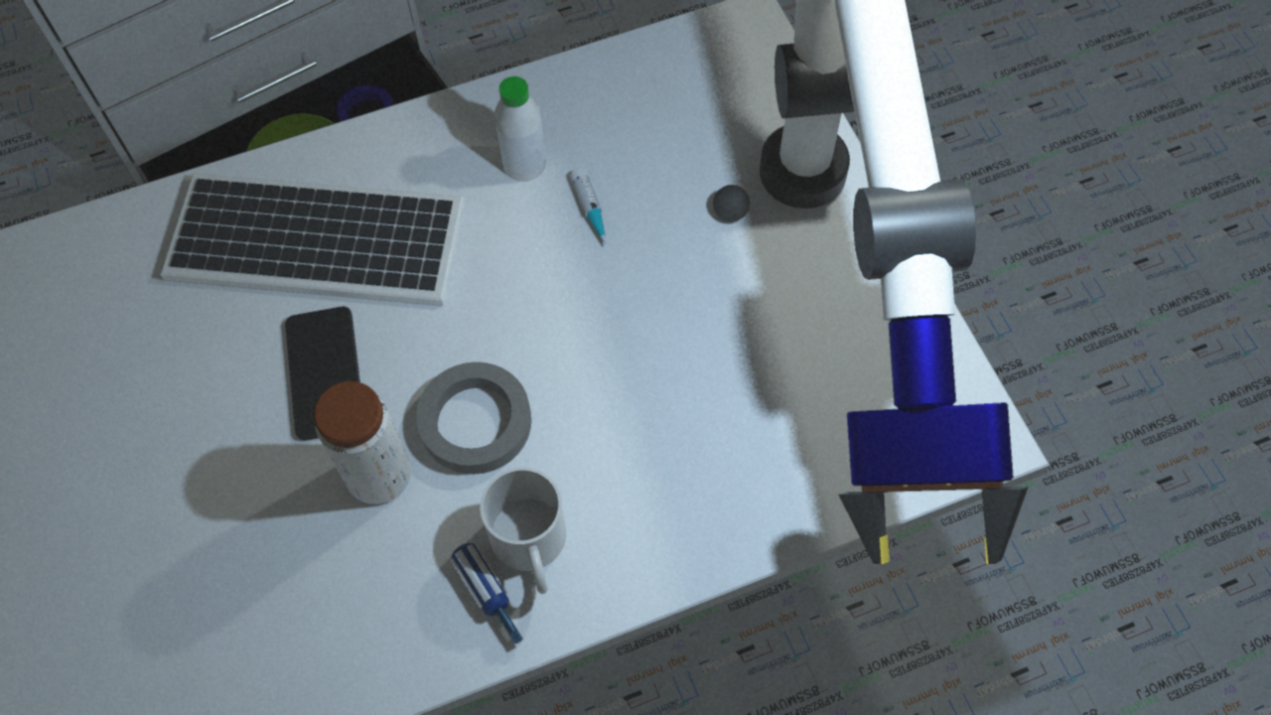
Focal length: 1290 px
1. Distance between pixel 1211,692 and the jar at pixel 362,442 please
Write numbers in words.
one hundred fifty-six centimetres
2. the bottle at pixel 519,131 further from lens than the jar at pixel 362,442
yes
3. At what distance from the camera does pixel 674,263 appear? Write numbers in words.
one hundred thirty-seven centimetres
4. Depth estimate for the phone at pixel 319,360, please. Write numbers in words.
one hundred thirty-one centimetres
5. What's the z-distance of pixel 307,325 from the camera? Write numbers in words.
one hundred thirty-three centimetres
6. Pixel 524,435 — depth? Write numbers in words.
one hundred twenty-six centimetres
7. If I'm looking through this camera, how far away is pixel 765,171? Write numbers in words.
one hundred thirty-eight centimetres
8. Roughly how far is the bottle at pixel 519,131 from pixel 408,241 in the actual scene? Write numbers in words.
seventeen centimetres
